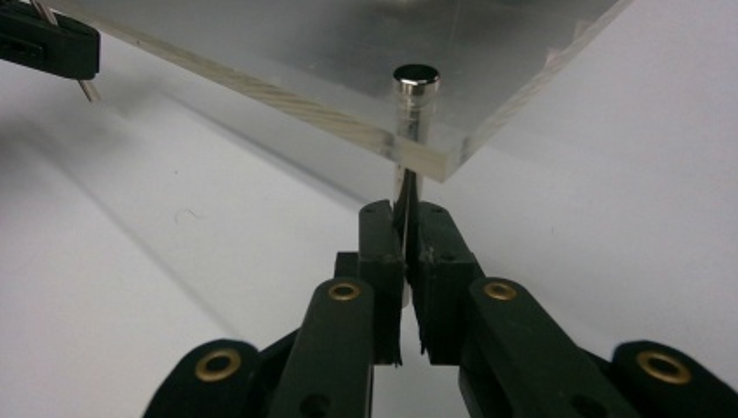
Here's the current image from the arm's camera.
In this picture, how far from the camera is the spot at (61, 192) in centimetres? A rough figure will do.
20 centimetres.
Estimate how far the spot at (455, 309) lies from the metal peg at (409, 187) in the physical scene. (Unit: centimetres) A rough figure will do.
3 centimetres.
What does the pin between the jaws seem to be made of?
Shiny silver metal
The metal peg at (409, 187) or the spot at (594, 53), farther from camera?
The spot at (594, 53).
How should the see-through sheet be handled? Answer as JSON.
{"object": "see-through sheet", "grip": "hold by the edges", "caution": "avoid scratching the surface or knocking the corner"}
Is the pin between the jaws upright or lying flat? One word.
Upright
